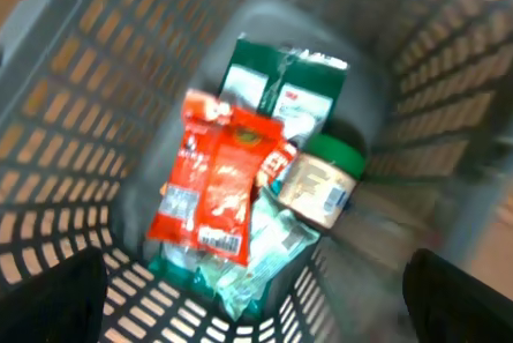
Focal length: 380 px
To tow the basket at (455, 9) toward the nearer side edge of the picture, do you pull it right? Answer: yes
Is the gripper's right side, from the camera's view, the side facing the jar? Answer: yes
